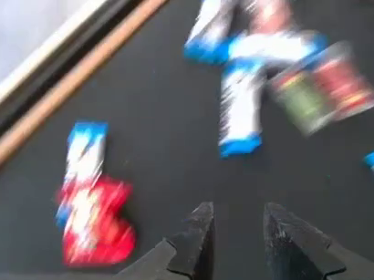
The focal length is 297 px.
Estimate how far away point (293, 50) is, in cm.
28.3
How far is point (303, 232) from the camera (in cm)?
8.1
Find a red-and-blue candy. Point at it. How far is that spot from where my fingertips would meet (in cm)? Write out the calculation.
Where the fingertips would meet: pixel (242, 218), depth ≈ 11.0 cm
Red-and-blue candy: pixel (90, 205), depth ≈ 26.8 cm
Ahead = object depth − fingertip depth = 26.8 − 11.0 = 15.8 cm
Right of the fingertips ≈ -12.4 cm
Down from the fingertips ≈ 1.6 cm
Straight-line distance = √(ahead² + right² + down²) = √(15.8² + (-12.4)² + 1.6²) = 20.1 cm
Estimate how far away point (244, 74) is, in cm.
28.7
